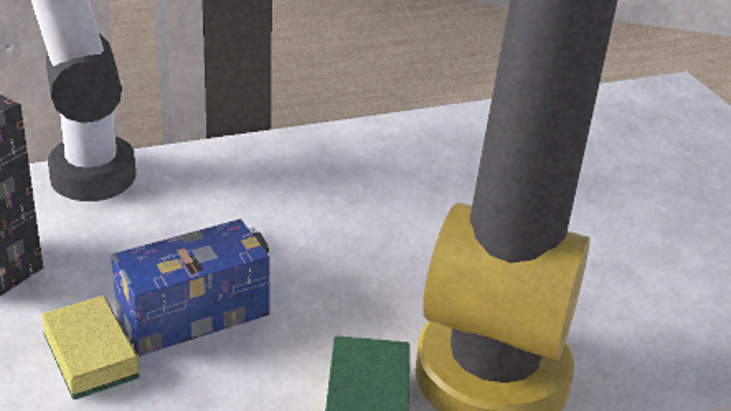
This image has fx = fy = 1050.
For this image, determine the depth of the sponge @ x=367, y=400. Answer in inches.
35.2
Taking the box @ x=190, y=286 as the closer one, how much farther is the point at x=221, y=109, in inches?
53.4
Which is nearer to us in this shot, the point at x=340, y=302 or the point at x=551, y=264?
point at x=551, y=264
